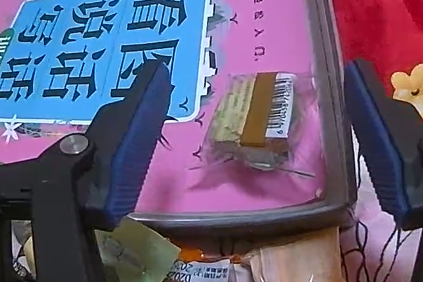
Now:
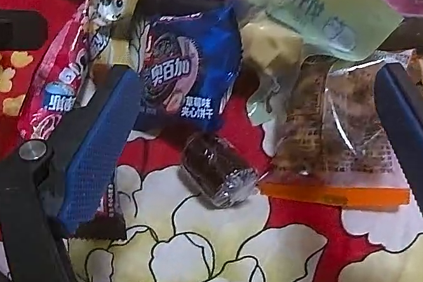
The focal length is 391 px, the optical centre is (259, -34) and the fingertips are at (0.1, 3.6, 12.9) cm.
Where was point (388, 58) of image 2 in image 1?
[197, 276]
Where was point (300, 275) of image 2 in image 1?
out of view
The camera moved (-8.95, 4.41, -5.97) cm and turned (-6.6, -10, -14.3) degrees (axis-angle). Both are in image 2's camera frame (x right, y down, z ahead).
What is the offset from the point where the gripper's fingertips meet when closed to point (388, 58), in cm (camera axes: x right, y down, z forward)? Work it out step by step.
Match in image 1: (197, 276)
Lens distortion: too large to triangulate
Depth by eye ≈ 17.7 cm
Right of the camera ≈ 6.2 cm
Down from the camera ≈ 4.4 cm
Offset = (right, down, depth) - fingertips = (6.2, 4.4, 17.7) - (0.1, 3.6, 12.9) = (6.1, 0.8, 4.8) cm
Between the fingers? no
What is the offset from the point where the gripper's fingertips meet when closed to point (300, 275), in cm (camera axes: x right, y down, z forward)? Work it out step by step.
Match in image 1: out of view, so can't triangulate
Depth by eye ≈ 12.5 cm
Right of the camera ≈ 1.7 cm
Down from the camera ≈ 12.9 cm
Offset = (right, down, depth) - fingertips = (1.7, 12.9, 12.5) - (0.1, 3.6, 12.9) = (1.6, 9.3, -0.4) cm
Between the fingers? no
